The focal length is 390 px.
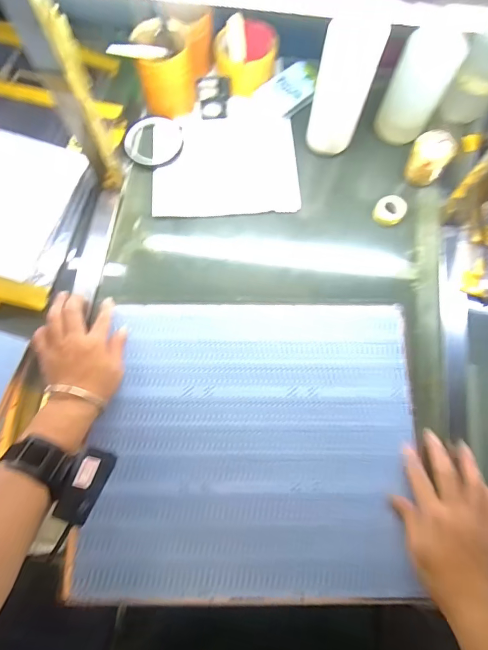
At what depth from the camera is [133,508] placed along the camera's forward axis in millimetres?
450

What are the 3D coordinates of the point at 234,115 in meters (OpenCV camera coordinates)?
(-0.015, -0.332, 0.618)

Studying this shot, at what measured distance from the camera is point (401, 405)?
1.591ft

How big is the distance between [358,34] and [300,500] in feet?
1.813

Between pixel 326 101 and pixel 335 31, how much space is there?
80mm

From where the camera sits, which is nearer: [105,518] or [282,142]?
[105,518]

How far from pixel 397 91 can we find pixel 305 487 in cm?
54.5

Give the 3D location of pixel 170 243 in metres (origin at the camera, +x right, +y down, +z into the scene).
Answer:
(-0.105, -0.117, 0.559)

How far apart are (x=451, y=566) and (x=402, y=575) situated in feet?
0.230

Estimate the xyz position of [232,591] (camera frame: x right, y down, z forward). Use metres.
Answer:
(-0.012, 0.293, 0.431)

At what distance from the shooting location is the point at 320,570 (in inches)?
17.25

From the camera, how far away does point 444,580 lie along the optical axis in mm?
371

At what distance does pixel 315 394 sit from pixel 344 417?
4.4 centimetres

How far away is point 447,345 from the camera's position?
51.8 centimetres

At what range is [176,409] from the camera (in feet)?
1.592

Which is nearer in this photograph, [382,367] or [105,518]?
[105,518]

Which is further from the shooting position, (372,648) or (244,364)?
(372,648)

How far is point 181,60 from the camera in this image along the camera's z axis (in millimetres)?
558

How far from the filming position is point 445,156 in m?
0.547

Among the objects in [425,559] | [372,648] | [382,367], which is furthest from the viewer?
[372,648]

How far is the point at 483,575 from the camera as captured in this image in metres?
0.365

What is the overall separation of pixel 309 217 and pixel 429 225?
0.176 meters

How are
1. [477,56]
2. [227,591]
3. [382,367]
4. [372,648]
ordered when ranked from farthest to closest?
[372,648] → [477,56] → [382,367] → [227,591]
